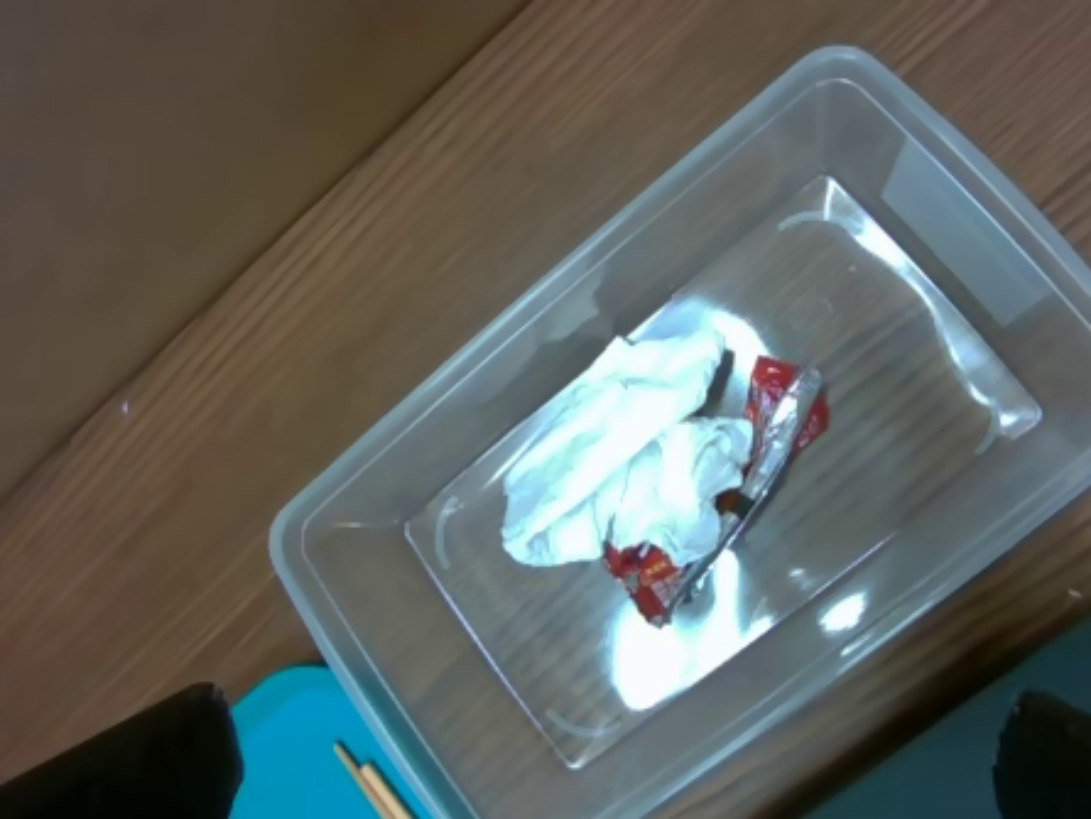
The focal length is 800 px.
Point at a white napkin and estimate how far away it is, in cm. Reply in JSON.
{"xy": [616, 476], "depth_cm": 37.5}
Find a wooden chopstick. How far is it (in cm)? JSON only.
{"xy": [393, 812], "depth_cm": 41.7}
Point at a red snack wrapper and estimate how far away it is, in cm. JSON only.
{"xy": [638, 565], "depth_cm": 37.1}
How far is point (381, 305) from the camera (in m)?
0.45
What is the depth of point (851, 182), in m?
0.38
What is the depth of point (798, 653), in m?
0.39
